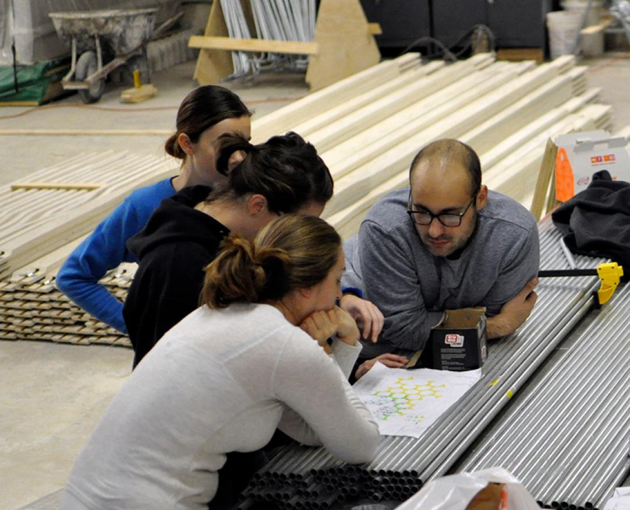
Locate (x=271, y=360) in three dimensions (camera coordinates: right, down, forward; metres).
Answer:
(-0.10, 0.24, 2.12)

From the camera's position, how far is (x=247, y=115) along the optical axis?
122 inches

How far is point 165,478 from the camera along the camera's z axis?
7.09 ft

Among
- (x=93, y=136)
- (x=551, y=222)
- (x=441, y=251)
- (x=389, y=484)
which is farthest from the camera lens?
(x=93, y=136)

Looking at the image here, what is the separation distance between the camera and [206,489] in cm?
227

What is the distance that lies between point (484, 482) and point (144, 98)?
9.50m

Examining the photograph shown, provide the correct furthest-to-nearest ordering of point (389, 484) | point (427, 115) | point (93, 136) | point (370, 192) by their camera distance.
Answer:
point (93, 136) → point (427, 115) → point (370, 192) → point (389, 484)

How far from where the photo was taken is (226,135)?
292cm

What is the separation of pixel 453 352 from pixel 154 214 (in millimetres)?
1036

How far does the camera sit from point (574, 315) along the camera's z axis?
3.40 metres

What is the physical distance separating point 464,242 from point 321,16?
23.5 feet

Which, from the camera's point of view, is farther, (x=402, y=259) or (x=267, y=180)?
(x=402, y=259)

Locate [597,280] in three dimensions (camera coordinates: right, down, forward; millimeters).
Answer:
(1100, 97, 3670)

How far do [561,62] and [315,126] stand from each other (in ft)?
10.3

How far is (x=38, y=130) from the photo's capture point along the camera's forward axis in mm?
9672

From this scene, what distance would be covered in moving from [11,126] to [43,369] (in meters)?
5.77

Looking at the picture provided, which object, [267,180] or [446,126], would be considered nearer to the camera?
[267,180]

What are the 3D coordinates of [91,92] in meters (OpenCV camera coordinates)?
(-2.58, -1.87, 10.88)

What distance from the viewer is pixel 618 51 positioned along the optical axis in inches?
464

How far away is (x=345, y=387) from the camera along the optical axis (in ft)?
7.68

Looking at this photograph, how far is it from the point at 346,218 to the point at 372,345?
2.57 metres

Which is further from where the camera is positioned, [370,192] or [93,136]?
[93,136]

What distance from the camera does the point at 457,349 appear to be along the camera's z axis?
2.96 meters
